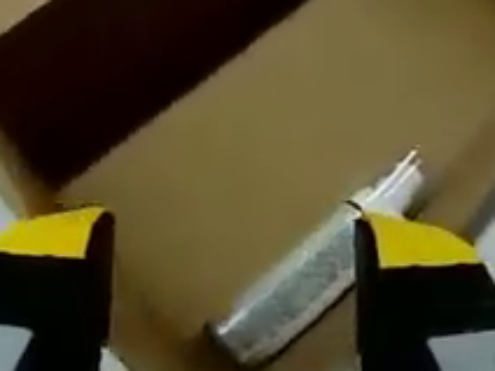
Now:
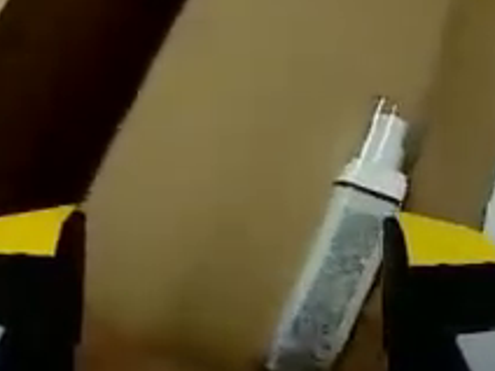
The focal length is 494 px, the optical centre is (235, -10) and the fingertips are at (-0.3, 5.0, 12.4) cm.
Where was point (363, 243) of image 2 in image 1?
[345, 256]
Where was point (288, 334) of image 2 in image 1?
[246, 312]
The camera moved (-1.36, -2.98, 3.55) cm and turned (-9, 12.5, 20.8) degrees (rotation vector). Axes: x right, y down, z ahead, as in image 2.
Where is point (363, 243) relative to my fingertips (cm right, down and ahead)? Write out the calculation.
Same point in image 1: (345, 256)
Lens distortion: noticeable, but triangulation still works here
Corrected for the turn = (345, 256) rotated by (9, -12.5, -20.8) degrees = (299, 125)
Parallax in y = 125 − 243 = -118 px
Pixels from centre = 125 − (-10) = 135 px
Depth = (focal length × move down − pixels from centre × move ahead) / parallax = (494 × (-2.98) − 135 × 3.55) / (-118) = (-1472.12 − 479.25) / (-118) = -1951.37 / (-118) = 16.5 cm
Right of the camera ≈ 4.8 cm
Down from the camera ≈ 9.6 cm
Offset = (right, down, depth) − fingertips = (4.8, 9.6, 16.5) − (-0.3, 5.0, 12.4) = (5.1, 4.6, 4.1) cm
Between the fingers? no
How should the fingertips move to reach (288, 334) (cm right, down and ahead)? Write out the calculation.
Same point in image 1: (246, 312)
Lens distortion: too large to triangulate
Estimated depth ≈ 14.6 cm
Right of the camera ≈ 1.9 cm
Down from the camera ≈ 12.4 cm
Offset = (right, down, depth) − fingertips = (1.9, 12.4, 14.6) − (-0.3, 5.0, 12.4) = (2.2, 7.4, 2.2) cm
Between the fingers? no
